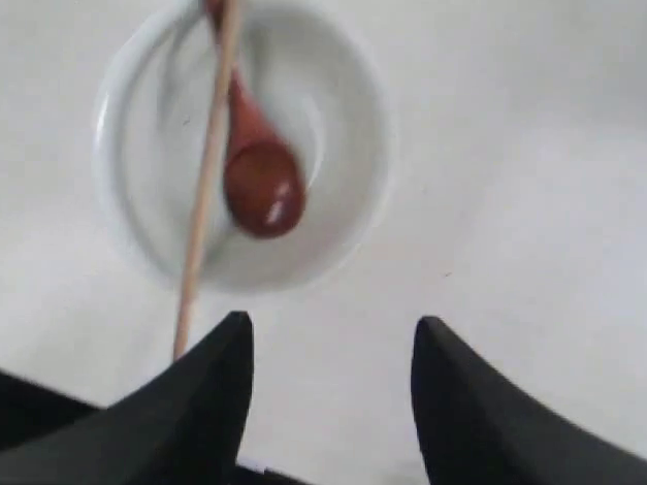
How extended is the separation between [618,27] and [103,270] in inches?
11.94

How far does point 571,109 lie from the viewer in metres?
0.276

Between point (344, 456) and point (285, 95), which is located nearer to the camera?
point (285, 95)

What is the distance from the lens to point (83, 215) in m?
0.268

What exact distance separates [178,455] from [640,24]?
31.1 centimetres

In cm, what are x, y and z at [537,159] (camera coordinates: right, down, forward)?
(11.7, -4.6, 28.1)

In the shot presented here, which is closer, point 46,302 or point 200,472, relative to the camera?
point 200,472

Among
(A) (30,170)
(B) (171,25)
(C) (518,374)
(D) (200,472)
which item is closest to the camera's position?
(D) (200,472)

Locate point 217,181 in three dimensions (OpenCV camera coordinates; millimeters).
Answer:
(-56, -33, 268)

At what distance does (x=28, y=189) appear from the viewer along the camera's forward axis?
26.3cm

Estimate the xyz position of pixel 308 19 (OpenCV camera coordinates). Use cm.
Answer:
(-0.7, -9.4, 21.3)

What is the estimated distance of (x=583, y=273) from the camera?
0.298 meters

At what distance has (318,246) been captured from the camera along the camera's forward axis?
24.1 centimetres

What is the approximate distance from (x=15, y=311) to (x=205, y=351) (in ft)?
0.758

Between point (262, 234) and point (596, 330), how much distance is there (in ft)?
0.678

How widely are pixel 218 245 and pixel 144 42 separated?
0.099 m

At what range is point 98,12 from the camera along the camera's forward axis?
24.7 centimetres

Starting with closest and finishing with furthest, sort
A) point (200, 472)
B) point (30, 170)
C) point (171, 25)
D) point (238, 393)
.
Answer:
point (200, 472) → point (238, 393) → point (171, 25) → point (30, 170)

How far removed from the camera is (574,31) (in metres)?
0.267

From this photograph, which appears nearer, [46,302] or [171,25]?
[171,25]

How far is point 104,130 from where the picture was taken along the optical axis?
211 millimetres

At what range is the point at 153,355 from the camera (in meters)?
0.288

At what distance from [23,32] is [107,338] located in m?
0.162
